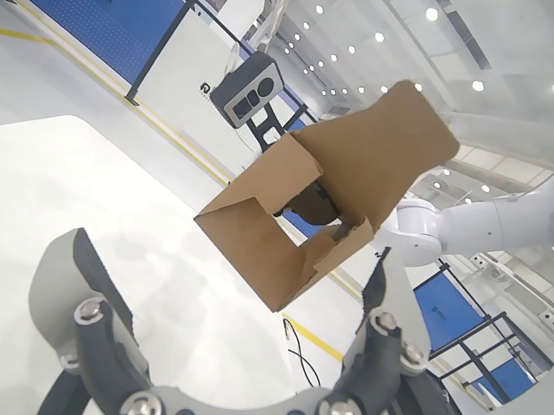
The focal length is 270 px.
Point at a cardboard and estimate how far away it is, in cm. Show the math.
Location: (366, 157)
Edge pixels: (233, 266), (428, 103)
Apparent size = √((428 − 233)² + (266 − 103)²) = 254 px
Actual size ≈ 13.2 cm
Distance from the camera = focal length × actual size / apparent size = 270 × 13.2 / 254 = 14.0 cm
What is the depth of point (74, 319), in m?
0.076
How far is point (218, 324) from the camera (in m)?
0.418
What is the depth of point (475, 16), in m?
3.097
